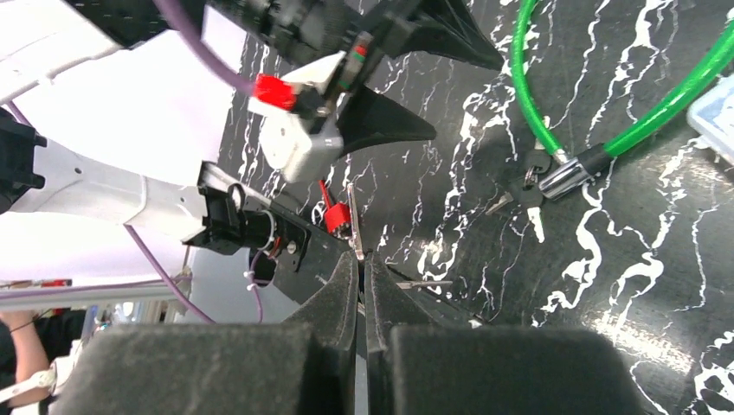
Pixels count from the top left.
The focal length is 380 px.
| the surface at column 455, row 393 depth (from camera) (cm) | 3.0 |
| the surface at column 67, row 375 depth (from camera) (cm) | 116.9 |
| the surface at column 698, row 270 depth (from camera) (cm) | 26.3 |
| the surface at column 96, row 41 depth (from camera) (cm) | 23.5 |
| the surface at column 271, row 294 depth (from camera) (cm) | 62.1 |
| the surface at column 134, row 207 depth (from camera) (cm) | 43.1 |
